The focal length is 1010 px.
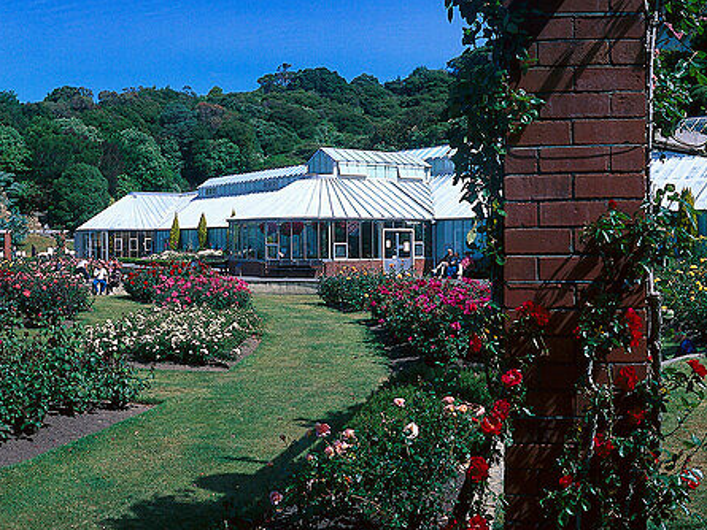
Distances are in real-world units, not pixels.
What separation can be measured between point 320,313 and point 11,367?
1342 cm

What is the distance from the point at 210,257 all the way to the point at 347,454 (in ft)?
99.2

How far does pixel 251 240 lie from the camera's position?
36.6 m

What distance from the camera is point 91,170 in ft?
212

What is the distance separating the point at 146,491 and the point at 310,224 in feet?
91.5

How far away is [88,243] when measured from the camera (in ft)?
158

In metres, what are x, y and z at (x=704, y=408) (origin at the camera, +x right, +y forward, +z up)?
(2.78, 8.74, -1.16)

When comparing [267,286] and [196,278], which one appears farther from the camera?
[267,286]

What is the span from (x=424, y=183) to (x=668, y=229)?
39841 mm

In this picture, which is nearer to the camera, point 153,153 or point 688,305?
point 688,305

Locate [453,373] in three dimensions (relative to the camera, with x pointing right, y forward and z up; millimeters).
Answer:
(779, 8408, -875)

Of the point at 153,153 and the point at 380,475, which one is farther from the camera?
the point at 153,153

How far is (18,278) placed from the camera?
652 inches

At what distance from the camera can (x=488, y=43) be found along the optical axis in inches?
123

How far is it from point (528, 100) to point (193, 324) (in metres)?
10.5

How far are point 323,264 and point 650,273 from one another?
30679 millimetres

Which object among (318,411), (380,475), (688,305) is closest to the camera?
(380,475)

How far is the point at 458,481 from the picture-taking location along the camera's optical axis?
20.0ft

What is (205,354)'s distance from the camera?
12717 mm

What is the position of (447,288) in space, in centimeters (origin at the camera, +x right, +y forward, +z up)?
(125, 1431, -31)

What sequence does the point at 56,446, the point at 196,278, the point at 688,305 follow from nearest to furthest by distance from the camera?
the point at 56,446 → the point at 688,305 → the point at 196,278

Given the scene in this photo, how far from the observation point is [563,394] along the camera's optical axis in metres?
3.12

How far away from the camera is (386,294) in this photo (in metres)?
18.5
